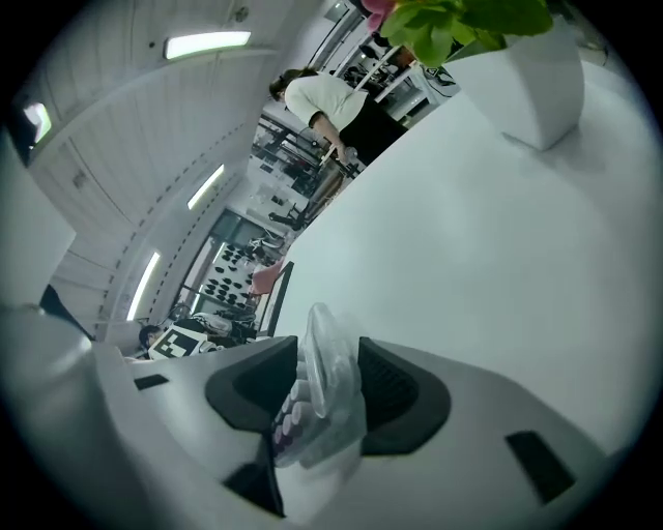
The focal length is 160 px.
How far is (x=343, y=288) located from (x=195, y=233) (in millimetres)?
5130

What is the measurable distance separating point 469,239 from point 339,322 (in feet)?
0.463

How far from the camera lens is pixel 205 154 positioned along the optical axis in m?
2.233

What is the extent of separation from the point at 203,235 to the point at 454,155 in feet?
17.253

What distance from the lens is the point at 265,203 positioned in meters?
4.333

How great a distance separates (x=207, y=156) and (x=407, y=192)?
13.146ft

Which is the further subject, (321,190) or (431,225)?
(321,190)

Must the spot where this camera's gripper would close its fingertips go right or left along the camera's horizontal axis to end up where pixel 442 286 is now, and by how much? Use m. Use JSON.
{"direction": "right", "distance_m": 0.078}

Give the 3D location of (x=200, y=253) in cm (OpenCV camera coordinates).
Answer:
(-368.1, -26.0, 361.0)

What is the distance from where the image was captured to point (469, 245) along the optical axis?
0.081 metres

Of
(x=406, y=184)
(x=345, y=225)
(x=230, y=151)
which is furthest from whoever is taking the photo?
(x=230, y=151)

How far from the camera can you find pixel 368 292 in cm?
14.7

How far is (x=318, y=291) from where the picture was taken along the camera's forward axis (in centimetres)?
23.9

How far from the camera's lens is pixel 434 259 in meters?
0.101

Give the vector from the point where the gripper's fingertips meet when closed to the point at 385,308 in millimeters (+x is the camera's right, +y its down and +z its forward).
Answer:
(51, -15, 15)

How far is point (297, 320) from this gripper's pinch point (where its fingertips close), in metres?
0.169

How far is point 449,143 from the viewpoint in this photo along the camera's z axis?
0.119m

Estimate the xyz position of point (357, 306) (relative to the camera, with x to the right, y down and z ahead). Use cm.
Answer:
(2.5, 4.4, 15.0)

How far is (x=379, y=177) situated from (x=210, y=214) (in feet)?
17.388

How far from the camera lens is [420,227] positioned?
123 mm

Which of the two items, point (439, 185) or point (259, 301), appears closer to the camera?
point (439, 185)

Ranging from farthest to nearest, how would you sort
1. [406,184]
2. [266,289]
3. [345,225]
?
[266,289]
[345,225]
[406,184]

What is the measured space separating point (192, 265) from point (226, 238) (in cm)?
124.4

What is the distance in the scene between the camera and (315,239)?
0.362 meters

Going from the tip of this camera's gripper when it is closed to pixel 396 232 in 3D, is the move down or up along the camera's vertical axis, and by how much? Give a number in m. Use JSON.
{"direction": "up", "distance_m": 0.083}

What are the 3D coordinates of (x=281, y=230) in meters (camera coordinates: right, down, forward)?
(-1.597, -1.007, 4.713)

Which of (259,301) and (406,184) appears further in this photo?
(259,301)
